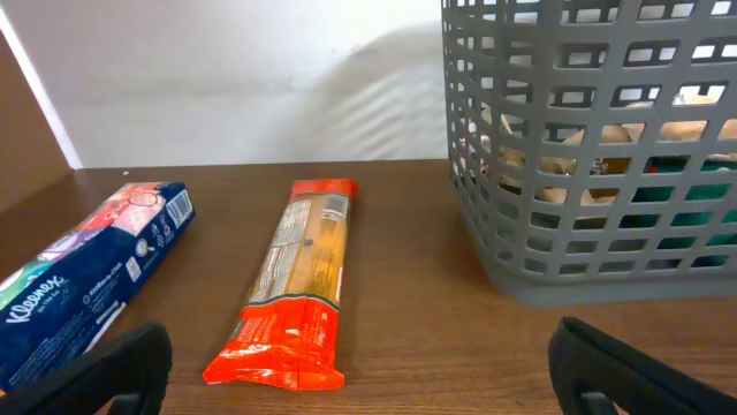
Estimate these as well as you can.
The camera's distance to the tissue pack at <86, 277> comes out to 31 centimeters.
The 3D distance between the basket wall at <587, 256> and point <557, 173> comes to 8 centimeters.
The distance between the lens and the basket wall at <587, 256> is 28 centimeters.
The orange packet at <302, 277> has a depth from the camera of 32 centimeters.
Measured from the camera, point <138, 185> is 43 centimeters away.
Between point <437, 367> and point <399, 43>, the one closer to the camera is point <437, 367>.
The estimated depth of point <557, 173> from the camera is 25 centimeters.
